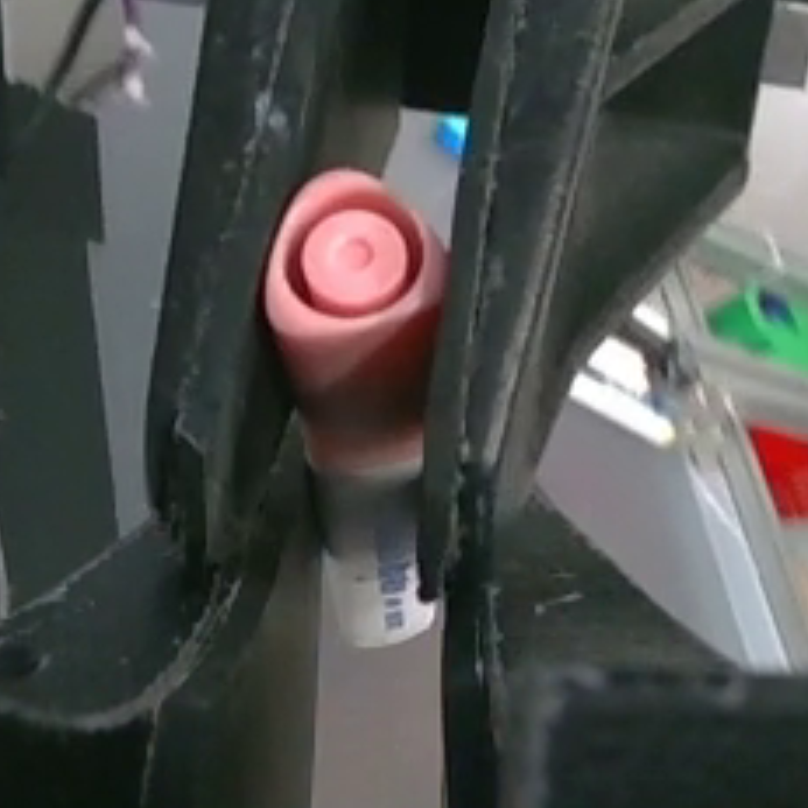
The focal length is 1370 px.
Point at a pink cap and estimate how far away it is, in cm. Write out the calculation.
Position in the image: (355, 274)
Edge pixels: (267, 320), (438, 320)
Size in the image = 438 - 267 = 171 px
Real size ≈ 1.1 cm
Distance = focal length × real size / size in the image = 1370 × 1.1 / 171 = 8.8 cm
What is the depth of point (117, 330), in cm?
52.5
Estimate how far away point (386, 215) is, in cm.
9.2
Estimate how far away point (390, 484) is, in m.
0.10
